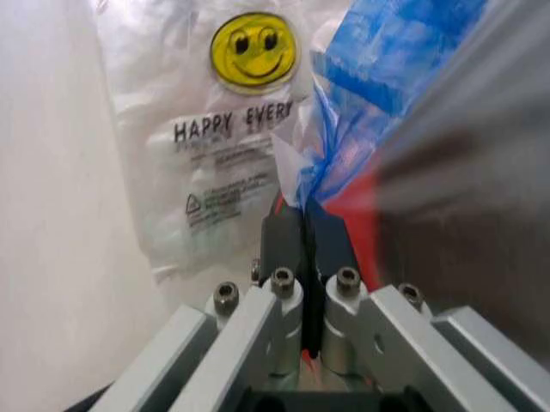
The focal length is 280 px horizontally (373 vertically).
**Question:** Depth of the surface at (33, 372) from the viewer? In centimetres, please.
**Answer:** The camera is 34.5 centimetres from the surface at (33, 372).

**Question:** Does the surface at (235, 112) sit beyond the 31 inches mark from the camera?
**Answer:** No.

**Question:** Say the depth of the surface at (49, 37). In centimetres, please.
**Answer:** About 26.6 centimetres from the camera.

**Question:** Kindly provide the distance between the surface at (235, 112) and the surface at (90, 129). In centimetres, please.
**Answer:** The distance is about 15.9 centimetres.

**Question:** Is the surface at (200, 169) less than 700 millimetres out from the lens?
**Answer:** Yes.

